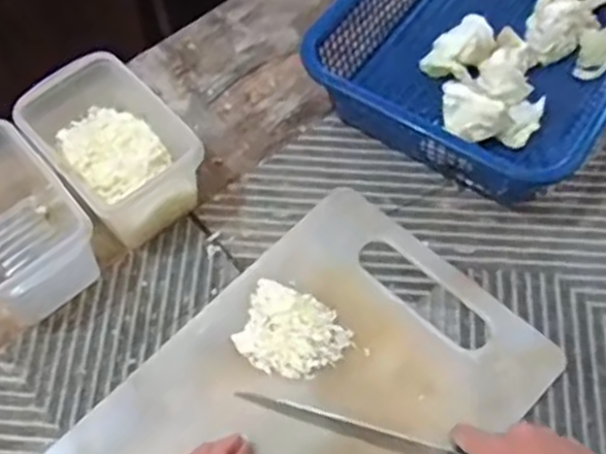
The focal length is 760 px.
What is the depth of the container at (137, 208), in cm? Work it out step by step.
Edges: (57, 72), (180, 218)
Actual span ≈ 17.0 cm
Span in pixels = √((180 − 57)² + (218 − 72)²) = 191 px
Distance from the camera = focal length × actual span ÷ span in pixels = 760 × 17.0 ÷ 191 = 67.6 cm
